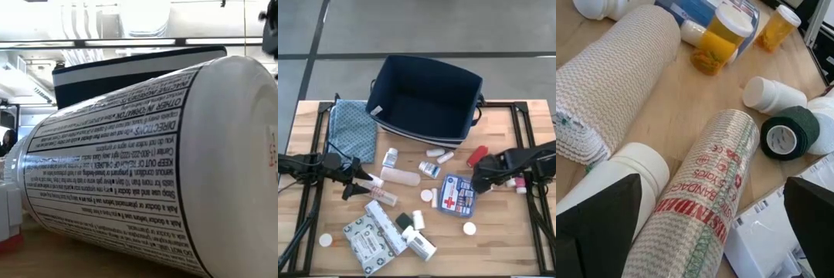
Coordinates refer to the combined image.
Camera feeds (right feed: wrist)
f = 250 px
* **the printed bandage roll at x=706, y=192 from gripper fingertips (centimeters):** 3.3
